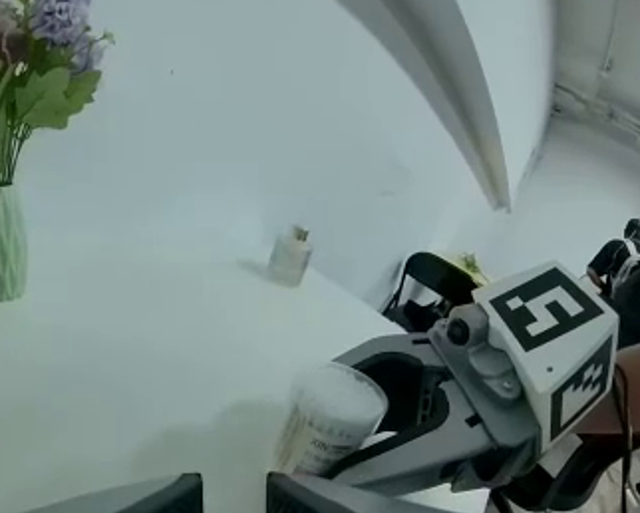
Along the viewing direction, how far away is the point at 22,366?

~0.159 meters

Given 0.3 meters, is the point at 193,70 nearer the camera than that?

no

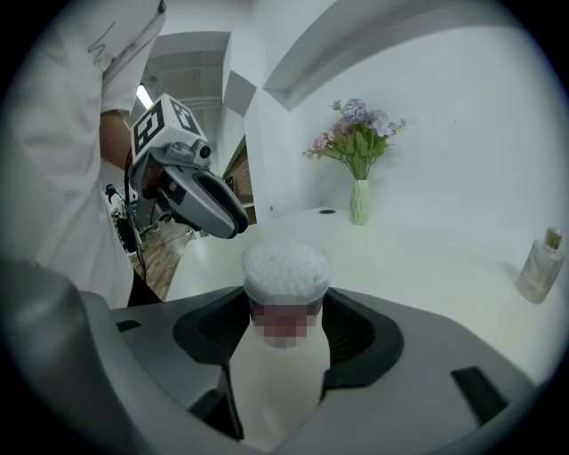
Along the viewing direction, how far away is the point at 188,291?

~0.181 meters

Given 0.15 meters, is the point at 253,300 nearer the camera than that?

yes

